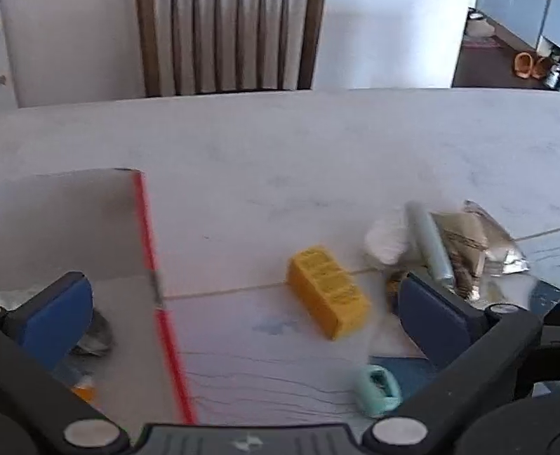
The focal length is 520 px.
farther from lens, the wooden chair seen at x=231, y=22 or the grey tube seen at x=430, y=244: The wooden chair
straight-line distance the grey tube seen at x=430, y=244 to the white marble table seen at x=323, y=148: 0.206 m
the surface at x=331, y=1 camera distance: 1.277 m
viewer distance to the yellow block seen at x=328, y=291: 0.393 m
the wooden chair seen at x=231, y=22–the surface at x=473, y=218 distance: 0.927 m
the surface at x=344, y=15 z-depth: 1.318 m
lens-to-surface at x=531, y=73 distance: 2.484 m
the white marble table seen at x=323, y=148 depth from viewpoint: 0.575 m
